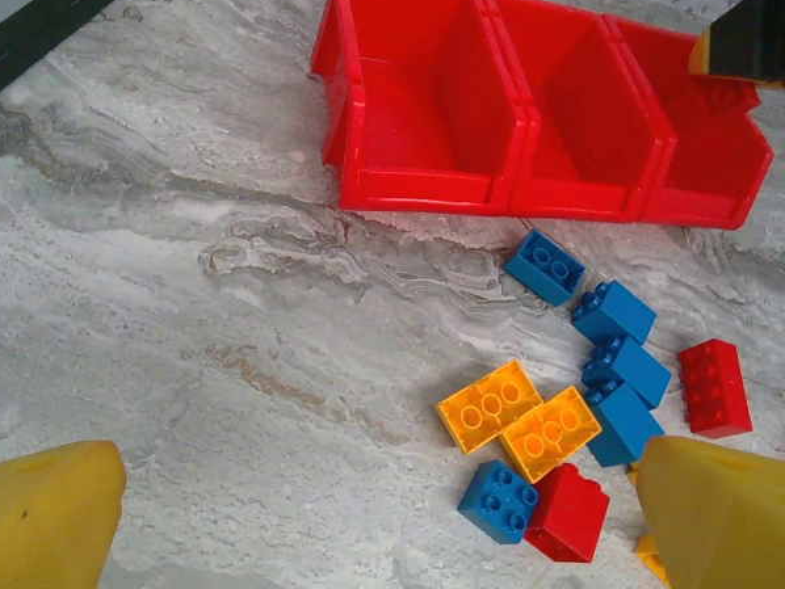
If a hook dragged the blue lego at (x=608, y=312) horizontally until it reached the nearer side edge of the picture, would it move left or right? right
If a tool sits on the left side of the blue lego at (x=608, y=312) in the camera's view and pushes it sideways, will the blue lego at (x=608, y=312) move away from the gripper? yes
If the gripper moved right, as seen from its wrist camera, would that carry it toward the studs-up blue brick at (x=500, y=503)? yes
